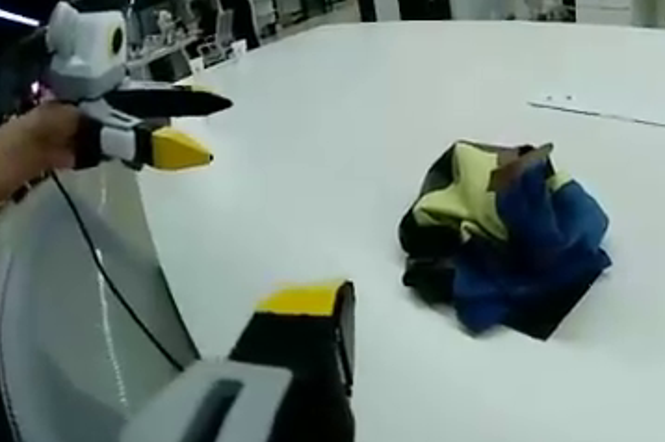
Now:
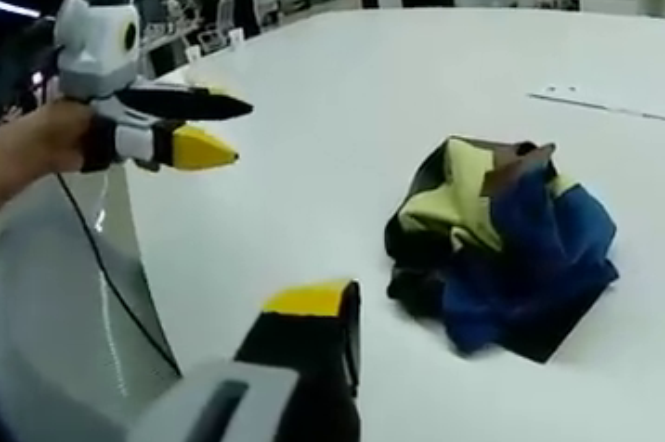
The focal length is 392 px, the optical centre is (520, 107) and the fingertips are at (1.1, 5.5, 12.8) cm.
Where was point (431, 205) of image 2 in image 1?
[442, 201]
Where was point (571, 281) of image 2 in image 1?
[567, 265]
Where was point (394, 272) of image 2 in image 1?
[408, 263]
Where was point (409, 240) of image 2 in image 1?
[423, 233]
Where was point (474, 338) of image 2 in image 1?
[482, 320]
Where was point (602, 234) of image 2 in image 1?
[595, 225]
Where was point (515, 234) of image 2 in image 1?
[518, 224]
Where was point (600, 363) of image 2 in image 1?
[598, 340]
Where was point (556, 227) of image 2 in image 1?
[554, 217]
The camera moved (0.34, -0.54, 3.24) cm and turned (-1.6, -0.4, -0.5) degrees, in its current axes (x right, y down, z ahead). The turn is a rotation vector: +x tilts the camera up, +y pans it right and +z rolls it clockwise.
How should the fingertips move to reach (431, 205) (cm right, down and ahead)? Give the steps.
Match in image 1: (442, 201)
Lens distortion: small
Without the rotation = (442, 201) rotated by (1.6, 0.4, 0.5) degrees = (445, 189)
Disparity in y = 189 - 205 = -16 px
Pixels from centre = 189 - 107 = 82 px
Depth = (focal length · move down - pixels from centre · move ahead) / disparity = (392 · (-0.54) - 82 · 3.24) / (-16) = (-211.68 - 265.68) / (-16) = -477.36 / (-16) = 29.8 cm
Right of the camera ≈ -7.1 cm
Down from the camera ≈ 7.7 cm
Offset = (right, down, depth) - fingertips = (-7.1, 7.7, 29.8) - (1.1, 5.5, 12.8) = (-8.2, 2.2, 17.0) cm
Between the fingers? no
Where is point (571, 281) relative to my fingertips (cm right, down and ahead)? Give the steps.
Match in image 1: (567, 265)
Lens distortion: large, but it has little effect on this depth
Without the rotation = (567, 265) rotated by (1.6, 0.4, 0.5) degrees = (568, 253)
Disparity in y = 253 - 281 = -28 px
Pixels from centre = 253 - 107 = 146 px
Depth = (focal length · move down - pixels from centre · move ahead) / disparity = (392 · (-0.54) - 146 · 3.24) / (-28) = (-211.68 - 473.04) / (-28) = -684.72 / (-28) = 24.5 cm
Right of the camera ≈ 3.4 cm
Down from the camera ≈ 11.7 cm
Offset = (right, down, depth) - fingertips = (3.4, 11.7, 24.5) - (1.1, 5.5, 12.8) = (2.3, 6.2, 11.7) cm
Between the fingers? no
